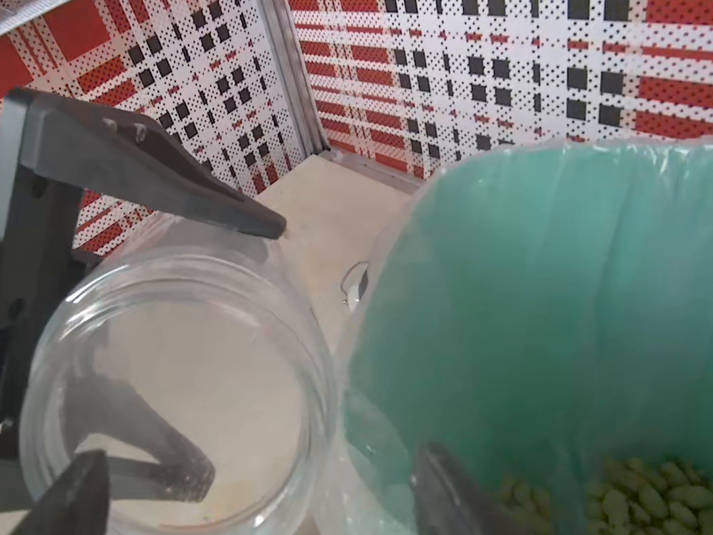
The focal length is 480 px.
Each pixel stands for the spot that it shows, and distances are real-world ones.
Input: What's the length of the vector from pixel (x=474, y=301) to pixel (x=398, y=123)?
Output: My estimate is 17.3 inches.
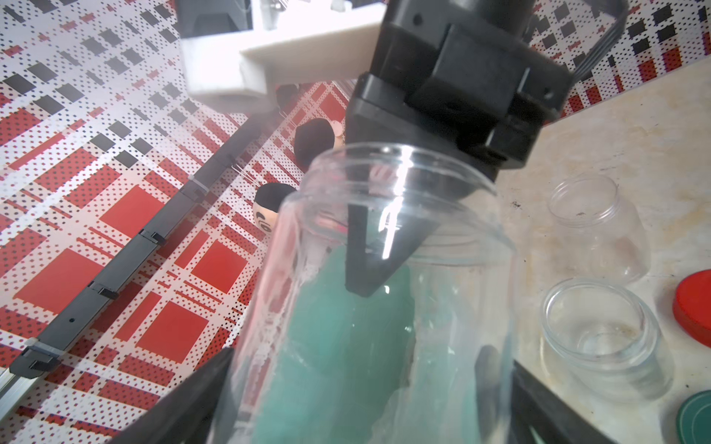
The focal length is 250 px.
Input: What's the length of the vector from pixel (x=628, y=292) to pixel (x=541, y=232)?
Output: My estimate is 8.2 inches.
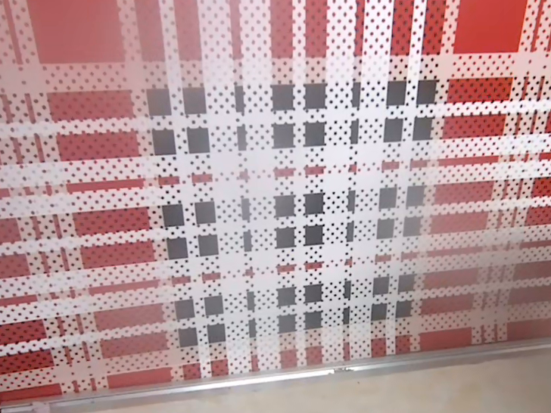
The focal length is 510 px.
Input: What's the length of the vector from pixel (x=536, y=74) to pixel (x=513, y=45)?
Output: My estimate is 1.6 inches.
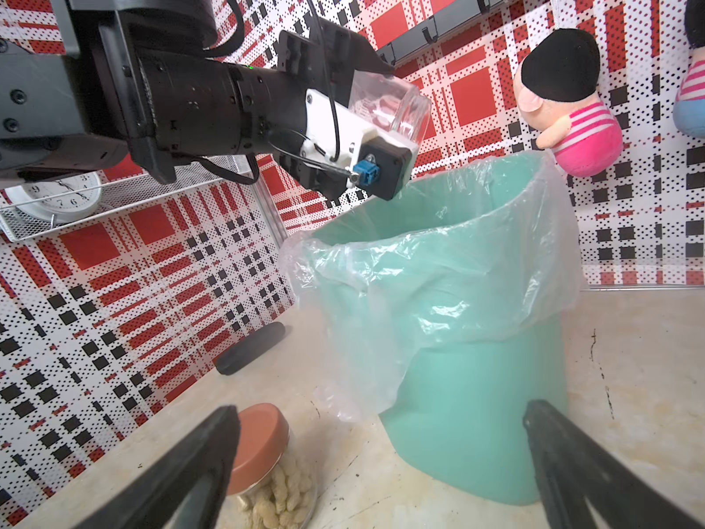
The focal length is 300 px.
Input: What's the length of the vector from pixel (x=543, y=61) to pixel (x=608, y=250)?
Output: My estimate is 12.7 inches.
